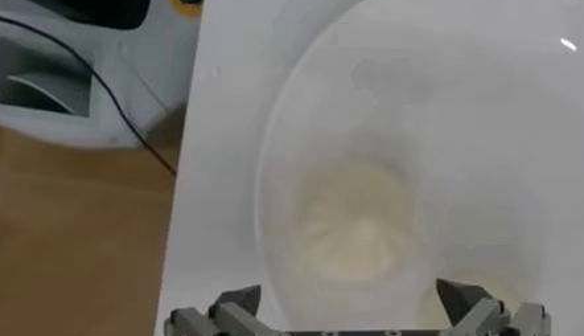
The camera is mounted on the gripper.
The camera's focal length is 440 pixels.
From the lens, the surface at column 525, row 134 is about 29.8 centimeters away.
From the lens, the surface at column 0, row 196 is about 107.4 centimeters away.
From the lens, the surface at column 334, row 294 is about 29.2 centimeters away.
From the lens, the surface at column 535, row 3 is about 28.7 centimeters away.
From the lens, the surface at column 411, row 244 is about 29.8 centimeters away.
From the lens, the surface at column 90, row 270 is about 105.8 centimeters away.
